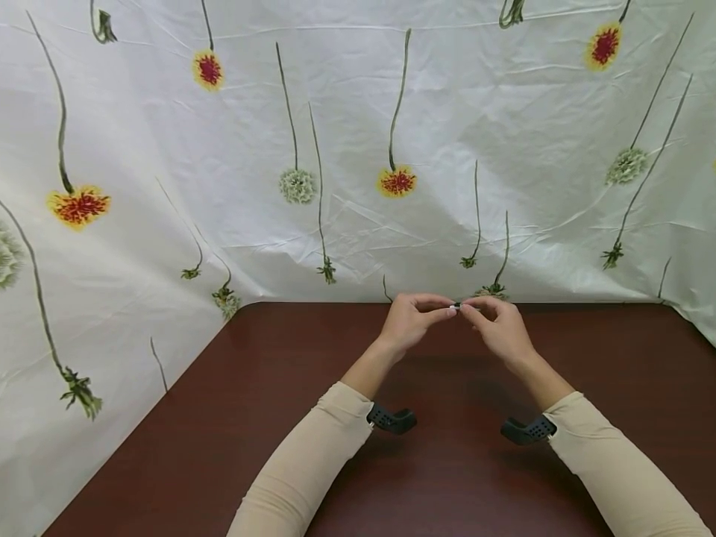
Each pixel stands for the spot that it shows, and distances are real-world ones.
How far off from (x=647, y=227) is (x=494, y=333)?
0.463 metres

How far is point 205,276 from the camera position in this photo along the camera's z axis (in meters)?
0.780

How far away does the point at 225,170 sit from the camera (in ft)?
2.394

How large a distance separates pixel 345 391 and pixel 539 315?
59.5cm

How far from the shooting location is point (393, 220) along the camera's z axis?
0.688 m

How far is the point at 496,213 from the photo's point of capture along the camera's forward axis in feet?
2.126

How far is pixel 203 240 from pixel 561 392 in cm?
68.2

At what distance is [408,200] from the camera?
0.649 metres

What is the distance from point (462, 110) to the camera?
0.568 metres

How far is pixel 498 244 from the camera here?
66.5 centimetres

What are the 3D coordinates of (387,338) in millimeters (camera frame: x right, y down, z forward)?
(41, 108, 500)

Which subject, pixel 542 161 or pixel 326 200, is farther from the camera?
pixel 326 200

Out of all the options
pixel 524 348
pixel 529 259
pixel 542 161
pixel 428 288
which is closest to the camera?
pixel 524 348

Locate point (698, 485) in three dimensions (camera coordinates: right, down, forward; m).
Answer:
(0.350, 0.250, 0.326)

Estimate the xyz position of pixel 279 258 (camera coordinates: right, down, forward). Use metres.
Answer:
(-0.165, -0.024, 0.811)

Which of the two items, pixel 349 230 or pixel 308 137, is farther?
pixel 349 230

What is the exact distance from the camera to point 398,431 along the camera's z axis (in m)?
0.459

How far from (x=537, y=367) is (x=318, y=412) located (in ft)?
0.934

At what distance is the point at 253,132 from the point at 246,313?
18.14 inches

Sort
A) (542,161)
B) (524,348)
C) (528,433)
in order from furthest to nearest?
(542,161) > (524,348) > (528,433)

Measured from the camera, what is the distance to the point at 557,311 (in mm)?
842

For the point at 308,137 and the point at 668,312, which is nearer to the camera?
the point at 308,137

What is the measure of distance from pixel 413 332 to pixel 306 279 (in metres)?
0.387
